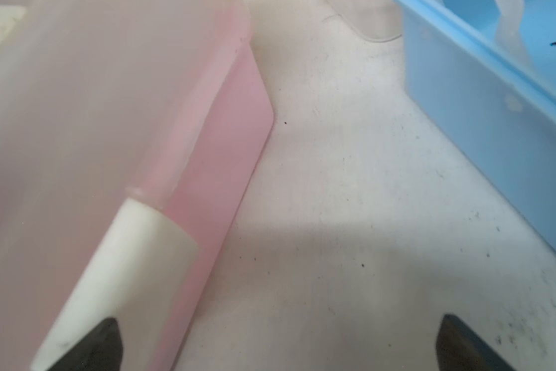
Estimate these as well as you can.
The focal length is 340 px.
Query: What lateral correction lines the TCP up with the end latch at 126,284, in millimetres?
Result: Centering the tool tip on the end latch at 126,284 calls for a sideways translation of 44 millimetres to the left.
